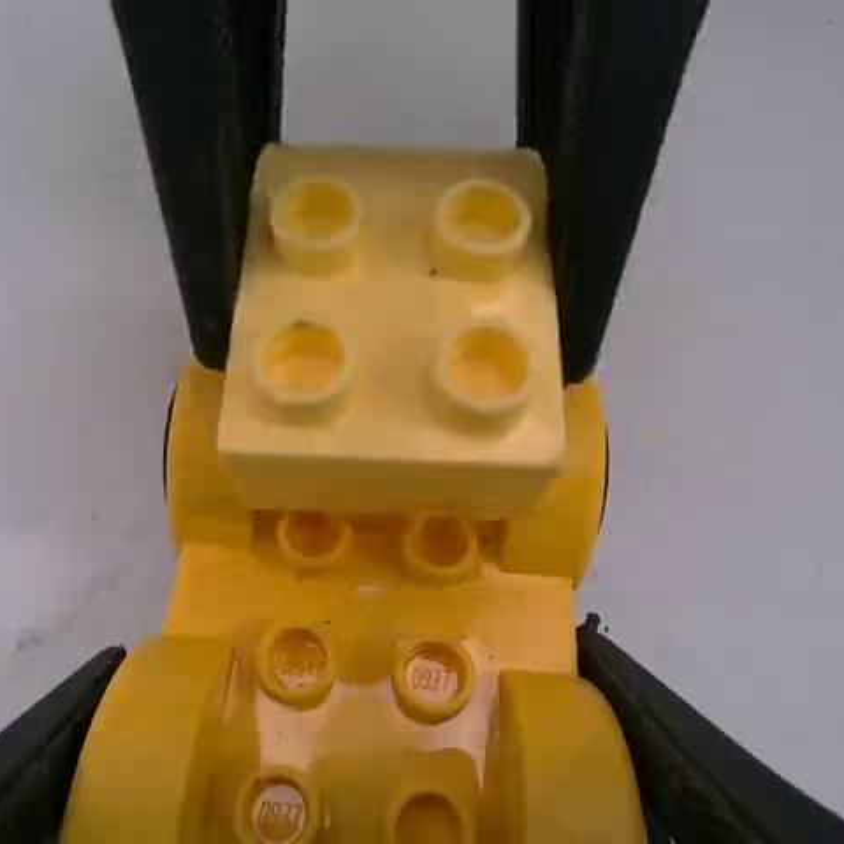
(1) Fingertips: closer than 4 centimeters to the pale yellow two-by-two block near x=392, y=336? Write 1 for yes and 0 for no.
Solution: 0
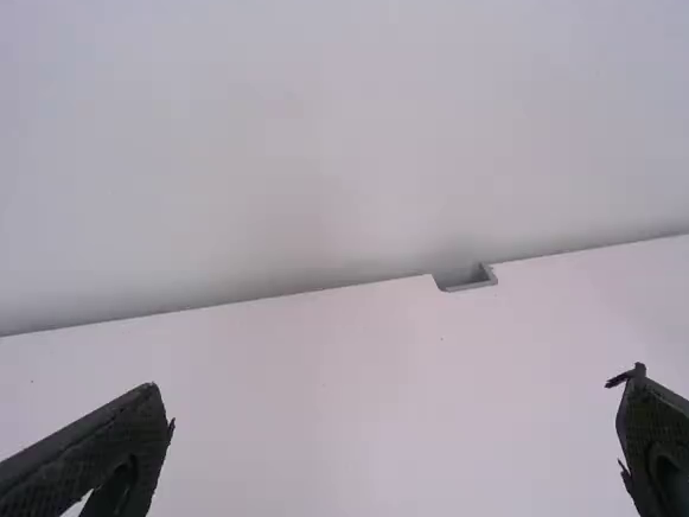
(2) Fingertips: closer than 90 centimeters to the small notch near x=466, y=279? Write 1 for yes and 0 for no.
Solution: 1
